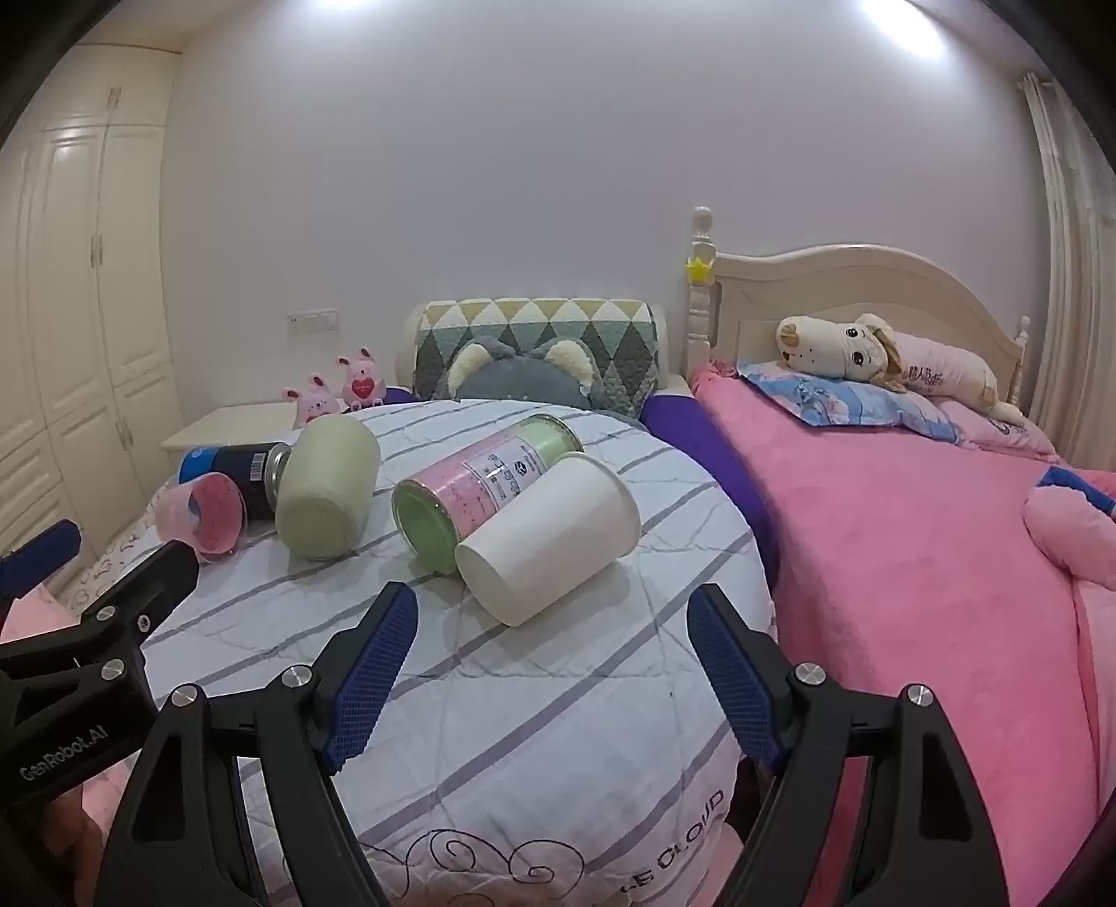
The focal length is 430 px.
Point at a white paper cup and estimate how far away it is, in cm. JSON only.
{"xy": [575, 521], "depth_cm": 21.8}
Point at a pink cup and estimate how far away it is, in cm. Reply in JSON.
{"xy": [203, 511], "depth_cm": 23.9}
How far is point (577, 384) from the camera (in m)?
1.00
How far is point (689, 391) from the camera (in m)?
1.10
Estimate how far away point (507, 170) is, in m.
1.01
